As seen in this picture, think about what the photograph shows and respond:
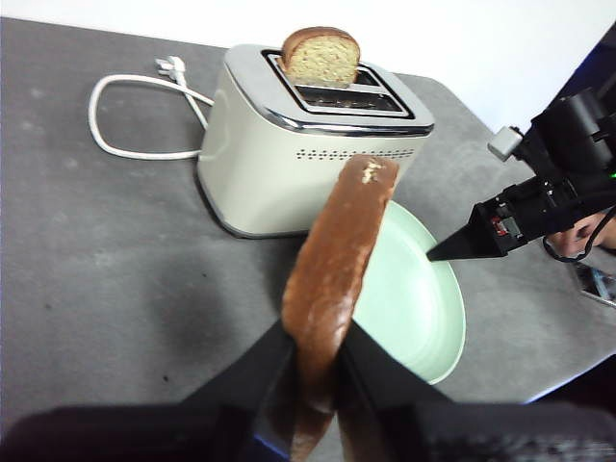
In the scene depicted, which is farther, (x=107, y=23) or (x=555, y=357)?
(x=107, y=23)

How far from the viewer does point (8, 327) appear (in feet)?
1.202

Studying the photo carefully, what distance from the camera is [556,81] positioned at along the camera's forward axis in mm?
1555

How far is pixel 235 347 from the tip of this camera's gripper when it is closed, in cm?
32.1

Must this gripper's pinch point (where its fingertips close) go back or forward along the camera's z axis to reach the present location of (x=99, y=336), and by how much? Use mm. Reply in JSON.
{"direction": "forward", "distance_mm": 258}

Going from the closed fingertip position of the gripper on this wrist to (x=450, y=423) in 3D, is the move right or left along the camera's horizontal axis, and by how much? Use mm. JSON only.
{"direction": "right", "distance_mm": 17}

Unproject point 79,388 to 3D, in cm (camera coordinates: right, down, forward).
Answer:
(-19.2, 12.8, 35.7)

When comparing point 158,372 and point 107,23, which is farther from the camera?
point 107,23

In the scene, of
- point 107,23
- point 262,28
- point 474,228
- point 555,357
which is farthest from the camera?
point 262,28

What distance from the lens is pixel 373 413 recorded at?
3.02 inches

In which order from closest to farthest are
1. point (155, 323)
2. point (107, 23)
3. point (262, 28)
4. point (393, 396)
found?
point (393, 396) < point (155, 323) < point (107, 23) < point (262, 28)

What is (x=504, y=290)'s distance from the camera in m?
0.665

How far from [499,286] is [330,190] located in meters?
0.334

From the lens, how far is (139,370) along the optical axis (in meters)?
0.384

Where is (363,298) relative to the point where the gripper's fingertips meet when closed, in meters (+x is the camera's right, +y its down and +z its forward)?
(0.055, 0.050, 0.360)

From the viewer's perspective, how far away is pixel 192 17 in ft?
2.610

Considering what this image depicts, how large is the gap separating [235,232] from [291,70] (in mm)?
193

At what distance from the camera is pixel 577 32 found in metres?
1.378

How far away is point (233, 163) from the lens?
46.8 cm

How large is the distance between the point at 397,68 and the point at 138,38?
654mm

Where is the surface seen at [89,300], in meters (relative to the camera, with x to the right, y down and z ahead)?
(-0.211, 0.065, 0.409)

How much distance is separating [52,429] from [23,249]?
440 mm

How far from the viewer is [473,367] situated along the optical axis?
53.4 centimetres

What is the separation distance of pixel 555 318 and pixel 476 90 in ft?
3.043

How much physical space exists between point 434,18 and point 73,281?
100.1 centimetres

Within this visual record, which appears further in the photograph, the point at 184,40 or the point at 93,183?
the point at 184,40

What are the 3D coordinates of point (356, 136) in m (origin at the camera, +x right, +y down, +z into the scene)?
(0.043, -0.098, 0.449)
